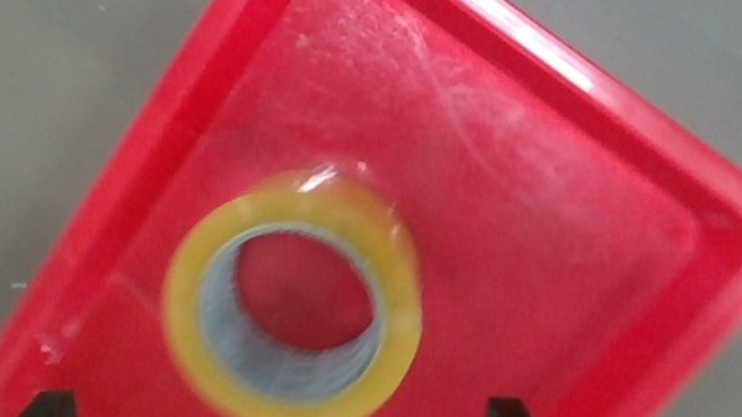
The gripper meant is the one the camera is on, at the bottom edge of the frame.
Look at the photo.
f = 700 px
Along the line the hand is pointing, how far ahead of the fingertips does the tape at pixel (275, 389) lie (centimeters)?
About 14 cm.
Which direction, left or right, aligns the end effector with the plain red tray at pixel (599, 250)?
Right, I think.
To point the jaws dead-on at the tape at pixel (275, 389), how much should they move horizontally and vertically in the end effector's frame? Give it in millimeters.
Go 13 mm to the left and 58 mm down.
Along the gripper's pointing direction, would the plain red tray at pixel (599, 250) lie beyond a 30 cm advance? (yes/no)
no
